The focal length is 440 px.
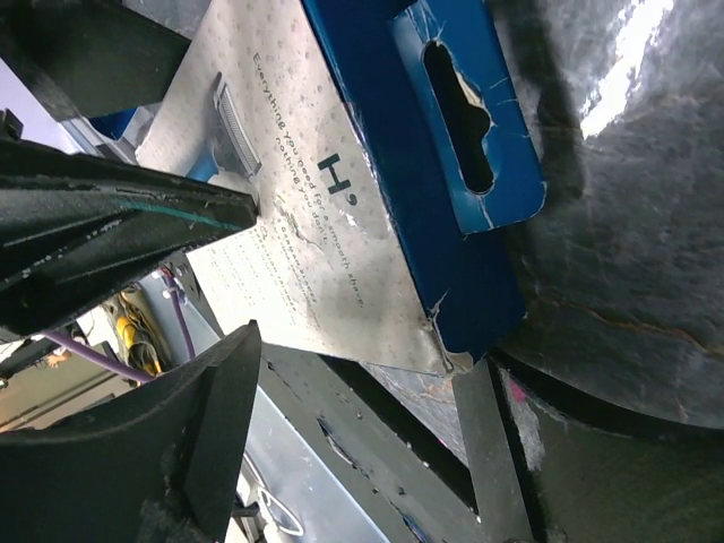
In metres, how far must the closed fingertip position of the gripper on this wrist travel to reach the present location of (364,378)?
0.09

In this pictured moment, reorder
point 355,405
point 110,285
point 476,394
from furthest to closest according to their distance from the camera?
point 355,405
point 110,285
point 476,394

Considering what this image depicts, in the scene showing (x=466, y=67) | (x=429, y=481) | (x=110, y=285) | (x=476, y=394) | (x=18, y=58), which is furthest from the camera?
(x=429, y=481)

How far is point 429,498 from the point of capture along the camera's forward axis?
223 millimetres

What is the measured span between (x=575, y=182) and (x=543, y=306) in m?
0.04

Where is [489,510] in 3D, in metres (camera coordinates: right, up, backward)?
(0.031, -0.057, -0.105)

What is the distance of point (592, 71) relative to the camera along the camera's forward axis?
0.09 meters

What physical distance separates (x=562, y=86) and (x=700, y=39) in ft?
0.08

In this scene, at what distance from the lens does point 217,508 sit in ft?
0.34

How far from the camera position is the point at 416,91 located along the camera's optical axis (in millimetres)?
97

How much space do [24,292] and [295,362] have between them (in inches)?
6.67

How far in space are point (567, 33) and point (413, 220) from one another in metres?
0.05

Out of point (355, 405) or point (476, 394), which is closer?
point (476, 394)

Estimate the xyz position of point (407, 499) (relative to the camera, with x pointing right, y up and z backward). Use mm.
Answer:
(26, -125, -242)

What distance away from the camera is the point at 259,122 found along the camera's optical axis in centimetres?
12.2

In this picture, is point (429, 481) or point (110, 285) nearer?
point (110, 285)

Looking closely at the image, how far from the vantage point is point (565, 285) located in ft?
0.37

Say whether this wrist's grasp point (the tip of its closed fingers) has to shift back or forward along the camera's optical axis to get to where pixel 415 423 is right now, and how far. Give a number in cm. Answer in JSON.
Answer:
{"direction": "forward", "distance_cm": 6.1}

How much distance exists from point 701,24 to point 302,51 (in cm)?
7.2

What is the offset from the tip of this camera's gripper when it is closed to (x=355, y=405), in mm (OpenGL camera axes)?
(0, -53, -96)

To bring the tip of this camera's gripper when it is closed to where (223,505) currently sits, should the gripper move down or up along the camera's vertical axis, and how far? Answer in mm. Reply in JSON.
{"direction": "down", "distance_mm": 37}

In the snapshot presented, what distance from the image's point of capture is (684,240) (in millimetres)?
87

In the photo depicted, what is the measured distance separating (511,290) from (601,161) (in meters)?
0.04

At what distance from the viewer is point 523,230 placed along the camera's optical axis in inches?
4.50

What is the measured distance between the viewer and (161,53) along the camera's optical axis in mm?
174

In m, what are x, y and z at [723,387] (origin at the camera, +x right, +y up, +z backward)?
(0.077, -0.024, -0.093)

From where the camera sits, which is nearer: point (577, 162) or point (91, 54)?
point (577, 162)
